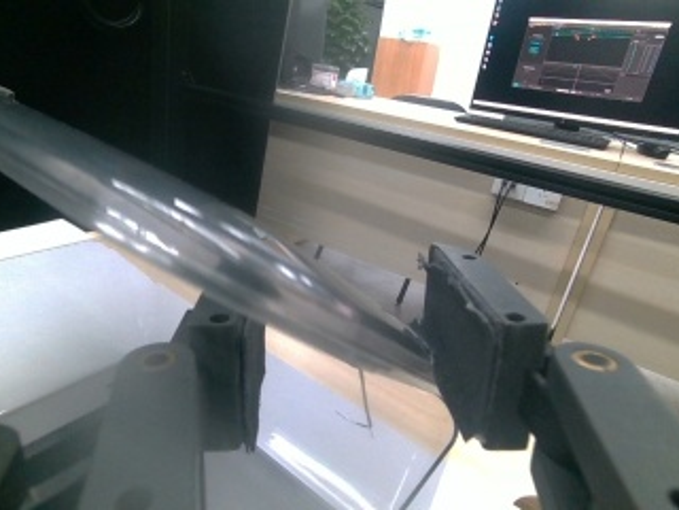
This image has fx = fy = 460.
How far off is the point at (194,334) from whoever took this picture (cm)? 7.4
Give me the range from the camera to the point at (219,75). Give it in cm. 127.5
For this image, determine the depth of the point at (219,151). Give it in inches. 53.5
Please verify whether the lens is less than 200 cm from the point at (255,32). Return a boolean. True
